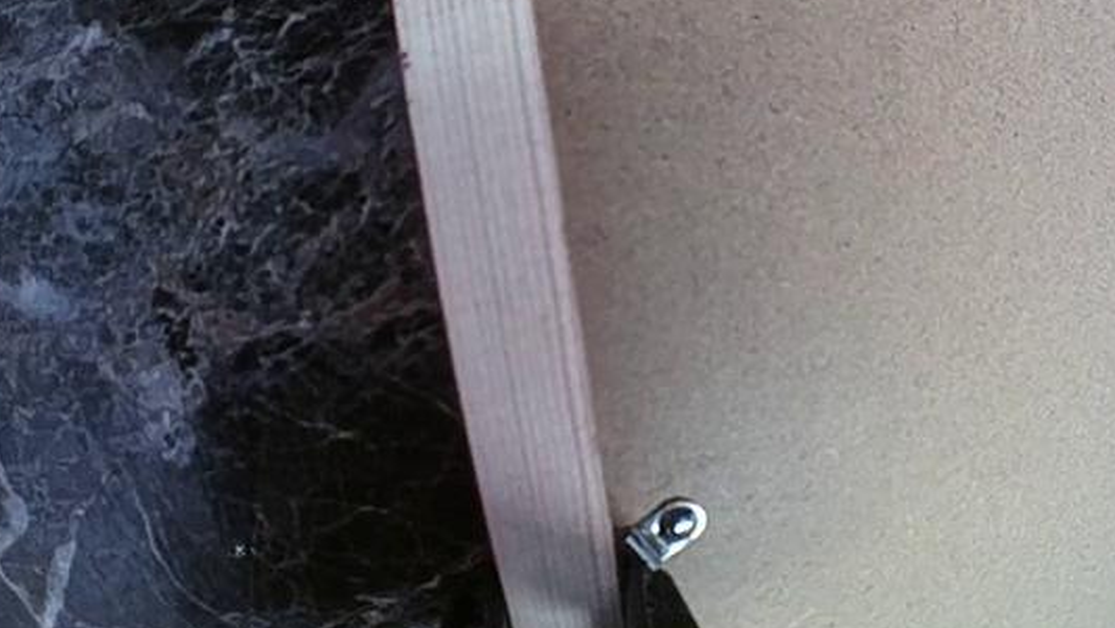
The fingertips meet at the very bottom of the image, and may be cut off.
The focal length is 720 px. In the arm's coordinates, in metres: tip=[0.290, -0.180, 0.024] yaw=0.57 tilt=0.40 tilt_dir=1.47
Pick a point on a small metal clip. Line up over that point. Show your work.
Small metal clip: pixel (676, 522)
Going straight down, the gripper lands at: (550, 560)
Offset right in the image ≈ 0.019 m
Offset up in the image ≈ 0.006 m
Image right, in the arm's axes = (cos(yaw), sin(yaw)) = (cos(0.57), sin(0.57)) = (0.842, 0.540)
Image up, in the arm's axes = (-sin(yaw), cos(yaw)) = (-0.540, 0.842)
Move = offset right × image right + offset up × image up = 0.019 × (0.842, 0.540) + 0.006 × (-0.540, 0.842) = (0.013, 0.015) m
Target = tip + move = (0.290, -0.180) + (0.013, 0.015) = (0.303, -0.165) m
Distance to move = √(0.013² + 0.015²) = 0.01985 m
Lined up before moving (within 0.02 m)? 0.01985 < 0.02, so yes
